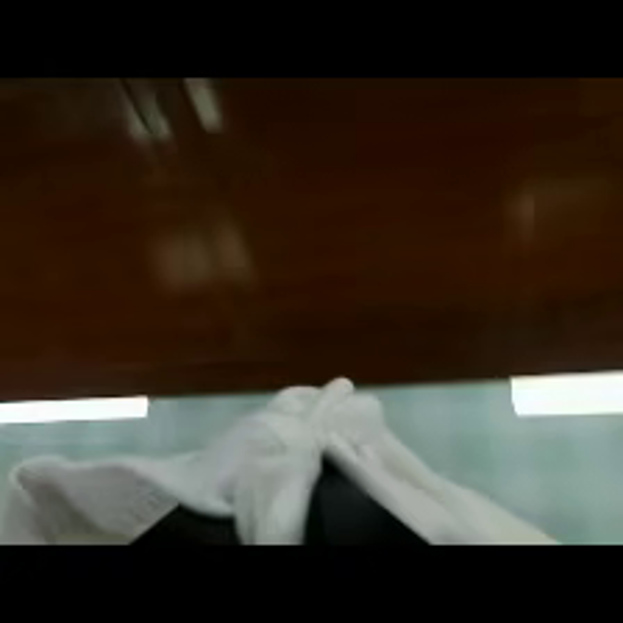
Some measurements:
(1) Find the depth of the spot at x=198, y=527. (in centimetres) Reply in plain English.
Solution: The distance from the camera to the spot at x=198, y=527 is 13.8 cm.
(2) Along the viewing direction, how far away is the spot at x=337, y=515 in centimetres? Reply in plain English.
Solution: The scene depth at the spot at x=337, y=515 is 14.8 cm.
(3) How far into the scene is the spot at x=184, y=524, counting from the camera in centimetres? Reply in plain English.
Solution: The depth of the spot at x=184, y=524 is 14.0 cm.
